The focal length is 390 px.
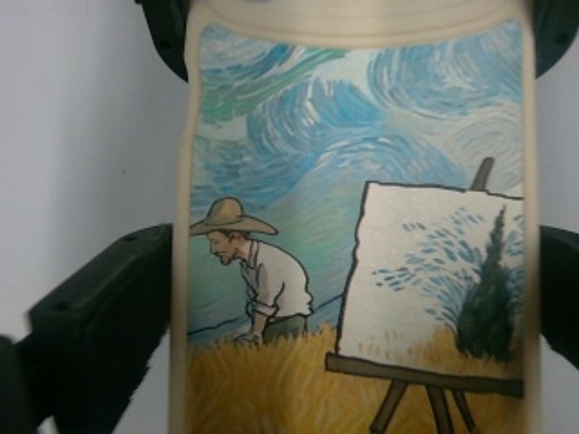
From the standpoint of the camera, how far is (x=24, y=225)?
0.22 meters

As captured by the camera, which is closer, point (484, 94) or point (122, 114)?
point (484, 94)

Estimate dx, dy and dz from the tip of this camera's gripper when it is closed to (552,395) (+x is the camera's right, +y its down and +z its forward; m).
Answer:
(0.112, 0.081, 0.071)

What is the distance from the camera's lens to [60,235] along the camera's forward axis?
0.705 feet

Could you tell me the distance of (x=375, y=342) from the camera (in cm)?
7.9

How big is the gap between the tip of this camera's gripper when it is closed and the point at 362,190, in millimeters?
34

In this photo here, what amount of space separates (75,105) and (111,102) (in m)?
0.02

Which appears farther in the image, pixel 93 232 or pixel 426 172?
pixel 93 232

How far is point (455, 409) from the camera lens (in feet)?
0.25

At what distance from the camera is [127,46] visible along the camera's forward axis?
0.728ft

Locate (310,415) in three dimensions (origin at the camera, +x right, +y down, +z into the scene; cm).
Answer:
(0.4, 3.9, 7.7)

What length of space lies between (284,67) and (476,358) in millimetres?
73

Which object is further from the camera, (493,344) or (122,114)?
(122,114)

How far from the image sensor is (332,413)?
0.08 metres

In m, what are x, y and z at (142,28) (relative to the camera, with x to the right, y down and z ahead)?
(-0.081, -0.105, 0.222)

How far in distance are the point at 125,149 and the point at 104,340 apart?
173mm

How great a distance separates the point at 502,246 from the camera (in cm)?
8.0

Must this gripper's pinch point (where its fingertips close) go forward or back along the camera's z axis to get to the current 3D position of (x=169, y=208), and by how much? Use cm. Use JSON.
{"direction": "forward", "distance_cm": 9.9}

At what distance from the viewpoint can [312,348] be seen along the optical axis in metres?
0.08

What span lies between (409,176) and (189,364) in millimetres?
57

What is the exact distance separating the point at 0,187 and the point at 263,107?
7.96 inches

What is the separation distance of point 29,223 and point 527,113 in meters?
0.23

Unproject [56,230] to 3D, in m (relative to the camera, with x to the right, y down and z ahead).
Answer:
(-0.122, 0.007, 0.215)

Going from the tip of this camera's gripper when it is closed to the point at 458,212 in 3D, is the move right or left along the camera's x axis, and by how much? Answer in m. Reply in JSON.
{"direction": "right", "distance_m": 0.018}

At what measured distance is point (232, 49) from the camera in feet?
0.28
